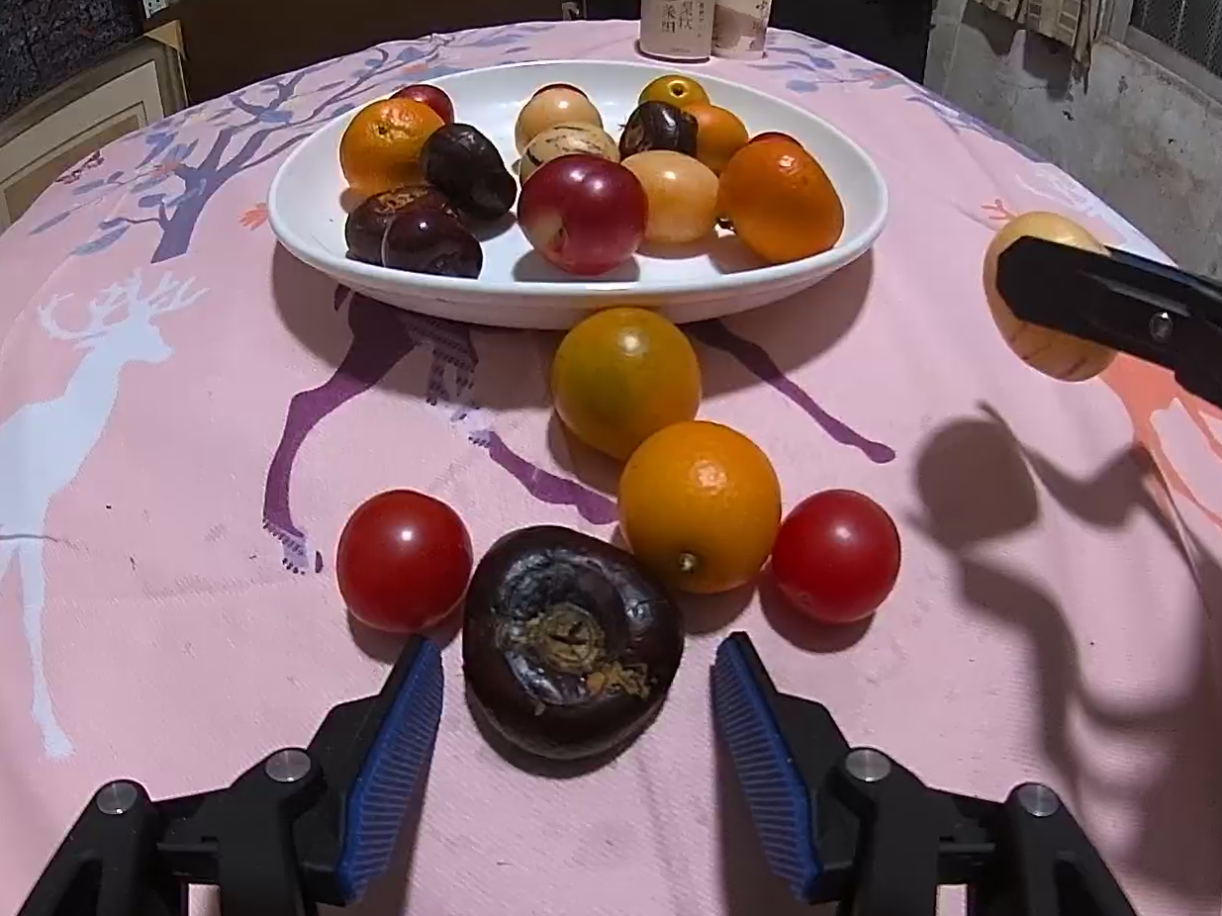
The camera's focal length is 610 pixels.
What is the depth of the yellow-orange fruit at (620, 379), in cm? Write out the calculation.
Actual size ≈ 3.6 cm
Opposite edges: (560, 417), (687, 338)
Size in pixels = √((687 − 560)² + (417 − 338)²) = 150 px
Depth = focal length × actual size ÷ size in pixels = 610 × 3.6 ÷ 150 = 14.6 cm
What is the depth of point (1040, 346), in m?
0.10
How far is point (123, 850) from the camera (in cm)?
5.0
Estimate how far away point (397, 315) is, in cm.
19.0
